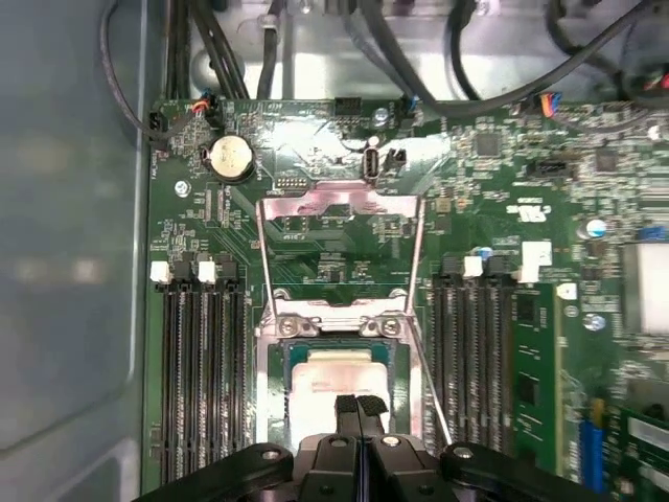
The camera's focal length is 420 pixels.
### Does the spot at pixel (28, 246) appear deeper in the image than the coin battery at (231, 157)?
No

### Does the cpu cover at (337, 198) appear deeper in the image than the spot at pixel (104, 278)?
Yes

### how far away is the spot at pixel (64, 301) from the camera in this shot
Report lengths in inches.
5.4 inches, roughly.

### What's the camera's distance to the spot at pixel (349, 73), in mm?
Around 215 millimeters.

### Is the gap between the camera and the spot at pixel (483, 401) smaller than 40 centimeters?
Yes

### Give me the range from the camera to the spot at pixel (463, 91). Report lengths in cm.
It's roughly 21.0 centimeters from the lens.

